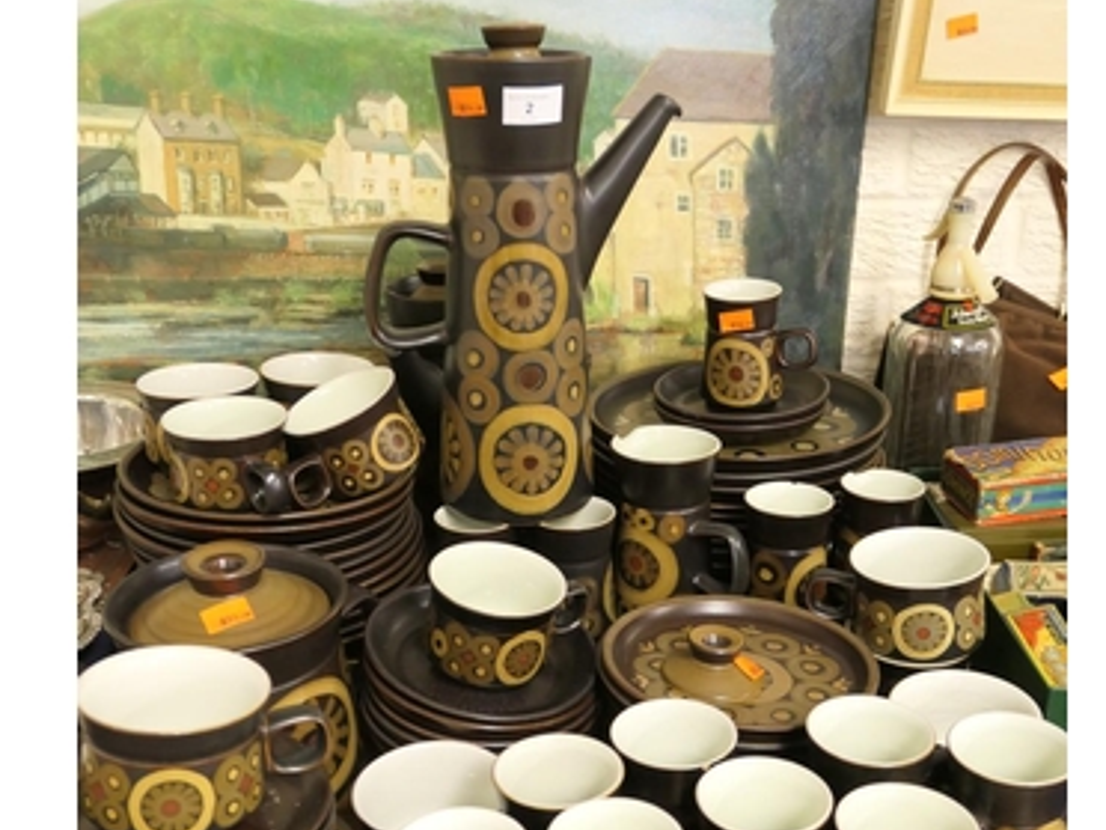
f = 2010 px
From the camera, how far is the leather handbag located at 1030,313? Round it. 1.5m
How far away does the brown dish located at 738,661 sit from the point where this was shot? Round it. 1.2m
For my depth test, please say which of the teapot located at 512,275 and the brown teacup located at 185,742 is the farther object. the teapot
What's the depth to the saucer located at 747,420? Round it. 1.3m
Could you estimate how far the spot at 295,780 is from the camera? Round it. 1.0m
